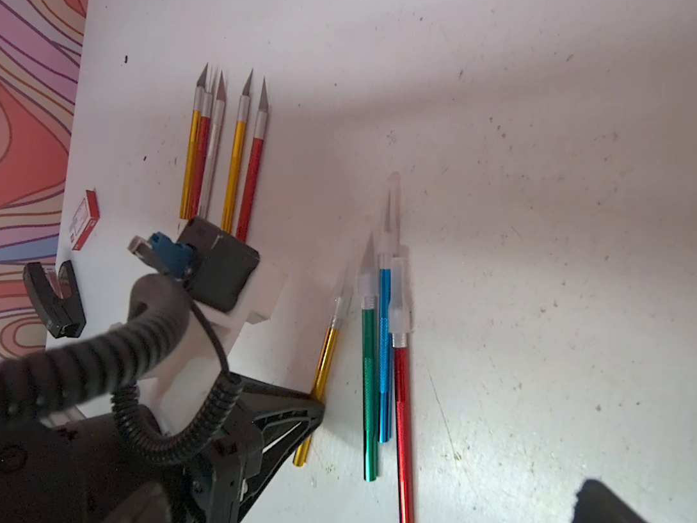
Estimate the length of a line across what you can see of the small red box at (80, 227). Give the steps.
Real size: about 6.7 cm
Opposite edges: (72, 245), (96, 196)
Size in pixels = sqrt((96 - 72)^2 + (245 - 196)^2) = 55 px
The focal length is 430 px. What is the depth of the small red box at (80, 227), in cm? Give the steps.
Depth = focal length * real size / size in pixels = 430 * 6.7 / 55 = 52.4 cm
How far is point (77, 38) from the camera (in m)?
0.650
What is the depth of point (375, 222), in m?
0.269
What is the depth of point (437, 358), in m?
0.238
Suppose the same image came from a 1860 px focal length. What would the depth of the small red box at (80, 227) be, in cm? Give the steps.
Depth = focal length * real size / size in pixels = 1860 * 6.7 / 55 = 226.6 cm
